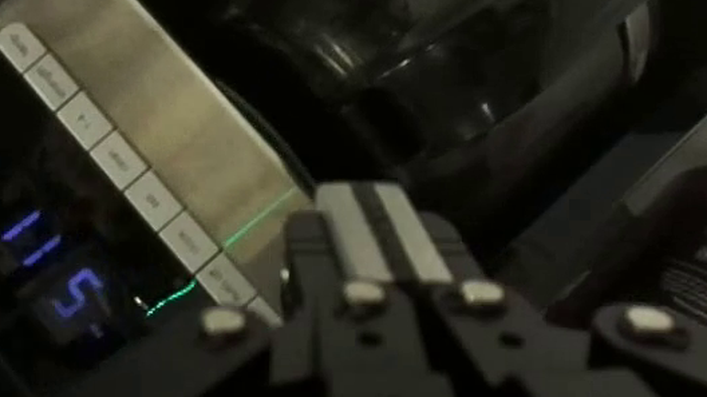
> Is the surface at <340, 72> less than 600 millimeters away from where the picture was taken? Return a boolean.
True
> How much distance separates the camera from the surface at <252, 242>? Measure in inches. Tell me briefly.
The distance from the camera to the surface at <252, 242> is 11.3 inches.
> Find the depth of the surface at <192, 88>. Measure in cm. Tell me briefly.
From the viewpoint of this photo, the surface at <192, 88> is 29.8 centimeters away.
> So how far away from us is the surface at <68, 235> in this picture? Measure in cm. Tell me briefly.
The distance between the lens and the surface at <68, 235> is 27.6 centimeters.
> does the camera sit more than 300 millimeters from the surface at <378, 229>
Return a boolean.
False
